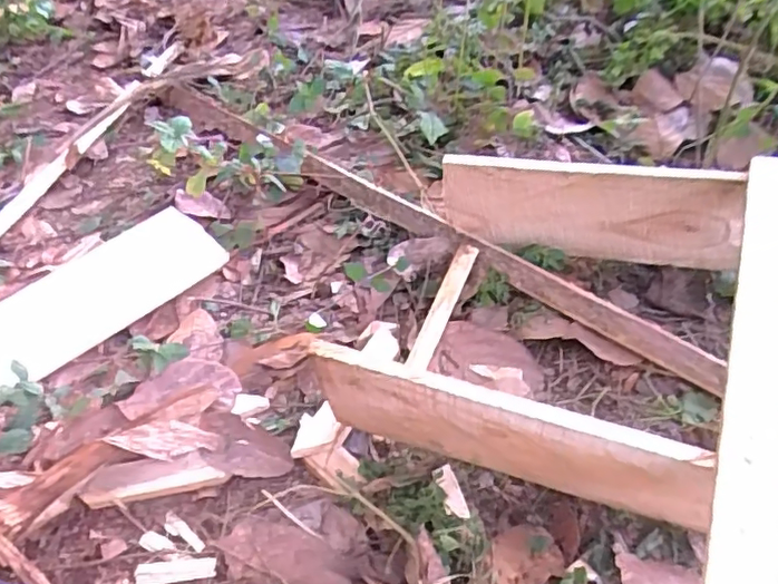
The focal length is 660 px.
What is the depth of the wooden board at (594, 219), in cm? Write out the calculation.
Opposite edges: (444, 203), (743, 221)
Actual size ≈ 30.7 cm
Size in pixels = √((743 - 444)² + (221 - 203)²) = 300 px
Distance = focal length × actual size / size in pixels = 660 × 30.7 / 300 = 67.5 cm
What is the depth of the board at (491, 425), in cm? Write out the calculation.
Opposite edges: (319, 382), (713, 493)
Actual size ≈ 30.3 cm
Size in pixels = √((713 - 319)² + (493 - 382)²) = 409 px
Distance = focal length × actual size / size in pixels = 660 × 30.3 / 409 = 48.9 cm
